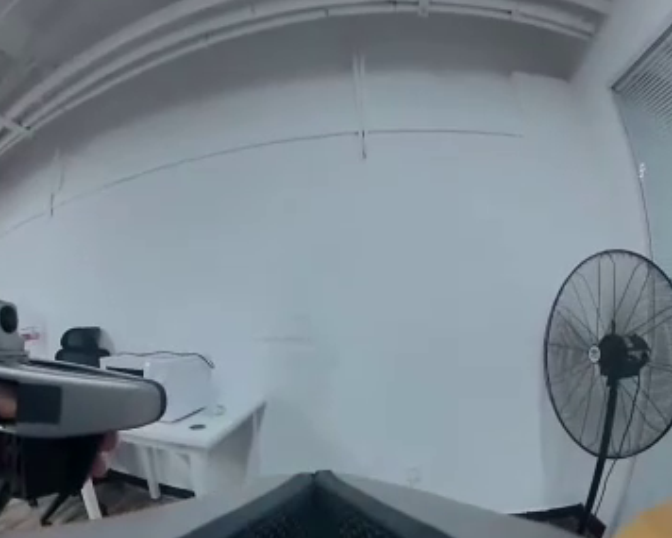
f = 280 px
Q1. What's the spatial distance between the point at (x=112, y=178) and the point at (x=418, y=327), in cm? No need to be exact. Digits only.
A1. 239

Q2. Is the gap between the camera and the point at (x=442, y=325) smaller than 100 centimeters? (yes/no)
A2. no

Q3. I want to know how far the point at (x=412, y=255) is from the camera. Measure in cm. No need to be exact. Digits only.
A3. 149

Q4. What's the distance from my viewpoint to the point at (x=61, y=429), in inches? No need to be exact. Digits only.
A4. 3

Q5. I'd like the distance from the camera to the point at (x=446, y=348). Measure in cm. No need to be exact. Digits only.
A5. 139

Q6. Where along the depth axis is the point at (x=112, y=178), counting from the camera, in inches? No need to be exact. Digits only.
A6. 73

